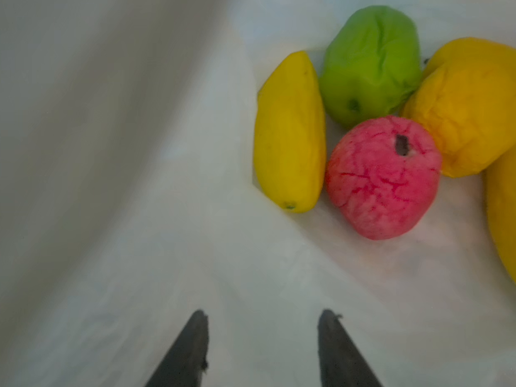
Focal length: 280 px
In the camera image, the long yellow fruit at pixel column 291, row 115 is present on which side of the green fruit at pixel column 371, row 63: left or right?
left

In a swap of the long yellow fruit at pixel column 291, row 115 and the green fruit at pixel column 371, row 63, is the long yellow fruit at pixel column 291, row 115's trip across the image toward the right or left?
right

